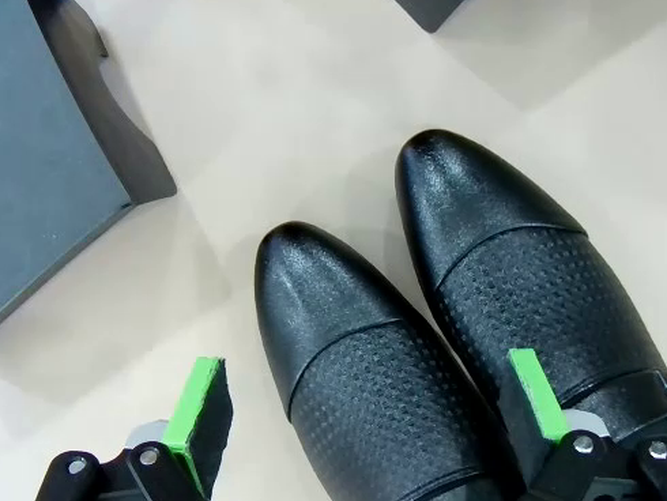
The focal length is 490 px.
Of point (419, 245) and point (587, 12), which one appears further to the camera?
point (587, 12)

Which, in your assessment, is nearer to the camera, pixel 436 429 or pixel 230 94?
pixel 436 429

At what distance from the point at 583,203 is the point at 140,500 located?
24.1 centimetres

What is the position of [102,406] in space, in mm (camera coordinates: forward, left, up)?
(276, 145, -98)

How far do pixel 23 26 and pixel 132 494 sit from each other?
234 millimetres

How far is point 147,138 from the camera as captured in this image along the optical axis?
284mm

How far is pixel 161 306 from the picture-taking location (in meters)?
0.27

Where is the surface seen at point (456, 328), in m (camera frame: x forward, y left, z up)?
(0.203, -0.052, -0.033)

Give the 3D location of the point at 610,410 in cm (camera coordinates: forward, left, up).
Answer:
(15.2, -9.9, -5.9)

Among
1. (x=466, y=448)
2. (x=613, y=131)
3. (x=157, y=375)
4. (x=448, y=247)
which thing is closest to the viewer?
(x=466, y=448)

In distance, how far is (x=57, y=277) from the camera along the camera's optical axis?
28.8 centimetres

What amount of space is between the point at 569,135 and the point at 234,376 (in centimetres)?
22.6

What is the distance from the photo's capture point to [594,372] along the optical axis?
0.16 metres

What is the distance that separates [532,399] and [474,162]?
0.13m

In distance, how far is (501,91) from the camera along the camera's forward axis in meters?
0.25

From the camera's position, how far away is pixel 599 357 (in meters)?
0.17

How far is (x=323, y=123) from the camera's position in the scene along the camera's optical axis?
0.873ft

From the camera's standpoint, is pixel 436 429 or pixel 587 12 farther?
pixel 587 12

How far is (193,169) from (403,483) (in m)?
0.20

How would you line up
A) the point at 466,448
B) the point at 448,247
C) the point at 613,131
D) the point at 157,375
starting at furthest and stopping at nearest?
the point at 157,375, the point at 613,131, the point at 448,247, the point at 466,448

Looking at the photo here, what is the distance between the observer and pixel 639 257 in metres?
0.23

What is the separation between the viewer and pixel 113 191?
8.39 inches

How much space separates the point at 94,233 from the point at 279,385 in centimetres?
11.4
